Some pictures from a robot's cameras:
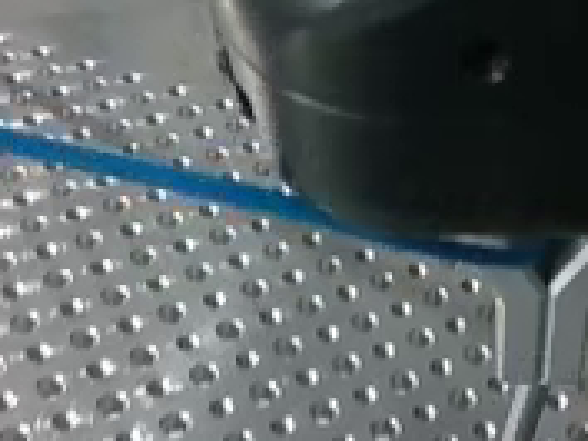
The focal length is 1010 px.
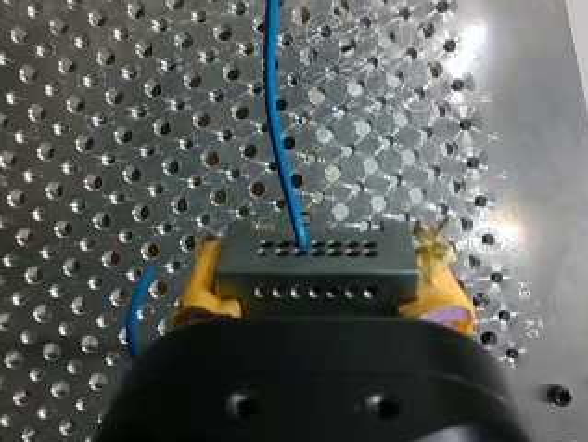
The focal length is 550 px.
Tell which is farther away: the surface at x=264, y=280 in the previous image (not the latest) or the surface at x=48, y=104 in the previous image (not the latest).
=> Seen from the camera, of the surface at x=264, y=280 in the previous image (not the latest) and the surface at x=48, y=104 in the previous image (not the latest) the further one is the surface at x=48, y=104 in the previous image (not the latest).
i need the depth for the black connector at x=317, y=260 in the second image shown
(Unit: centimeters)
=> Looking through the camera, the black connector at x=317, y=260 in the second image shown is about 12.4 centimetres away.
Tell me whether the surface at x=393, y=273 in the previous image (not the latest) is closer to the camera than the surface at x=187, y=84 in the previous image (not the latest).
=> yes
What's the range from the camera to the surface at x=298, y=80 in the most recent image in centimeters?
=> The surface at x=298, y=80 in the most recent image lies at roughly 28.3 centimetres from the camera.
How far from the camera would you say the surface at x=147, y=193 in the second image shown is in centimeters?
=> From the lens, the surface at x=147, y=193 in the second image shown is about 28.6 centimetres away.
